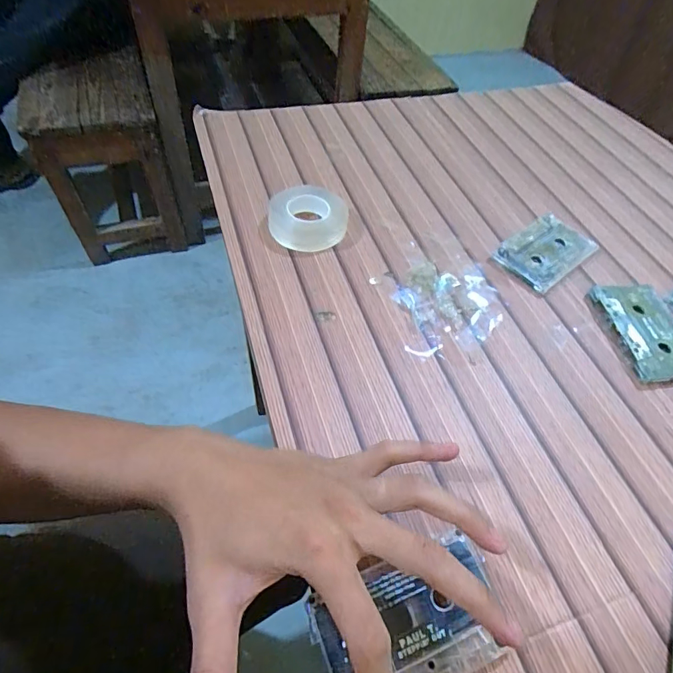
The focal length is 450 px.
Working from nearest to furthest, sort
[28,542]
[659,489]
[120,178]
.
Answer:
1. [659,489]
2. [28,542]
3. [120,178]

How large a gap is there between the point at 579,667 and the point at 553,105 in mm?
650

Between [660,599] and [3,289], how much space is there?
173.0 centimetres

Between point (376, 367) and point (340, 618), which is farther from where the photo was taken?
point (376, 367)

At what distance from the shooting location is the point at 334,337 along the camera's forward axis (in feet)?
1.220

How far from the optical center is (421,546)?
222mm

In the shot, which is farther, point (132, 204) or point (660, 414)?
point (132, 204)

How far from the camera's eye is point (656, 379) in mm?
362

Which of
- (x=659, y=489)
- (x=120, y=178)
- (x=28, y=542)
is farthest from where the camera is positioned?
(x=120, y=178)

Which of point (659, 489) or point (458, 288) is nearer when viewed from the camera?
point (659, 489)

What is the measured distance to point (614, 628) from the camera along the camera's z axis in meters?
0.260

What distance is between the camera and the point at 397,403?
0.337m

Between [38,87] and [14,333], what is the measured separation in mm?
687

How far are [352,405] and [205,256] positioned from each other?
1235 mm

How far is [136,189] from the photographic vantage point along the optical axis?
1350 mm

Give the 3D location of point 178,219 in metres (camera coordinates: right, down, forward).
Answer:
(-0.505, -0.375, 1.431)

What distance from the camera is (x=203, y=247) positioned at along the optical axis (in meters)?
1.464

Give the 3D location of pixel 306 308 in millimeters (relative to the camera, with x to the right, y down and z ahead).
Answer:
(-26, -24, 384)

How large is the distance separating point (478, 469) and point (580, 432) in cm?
9.0

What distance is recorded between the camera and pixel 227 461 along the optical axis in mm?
254

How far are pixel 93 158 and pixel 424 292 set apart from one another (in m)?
1.196

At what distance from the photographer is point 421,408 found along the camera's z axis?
33.6 cm

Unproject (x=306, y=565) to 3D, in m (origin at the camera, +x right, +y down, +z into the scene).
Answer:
(-0.014, 0.110, 0.215)
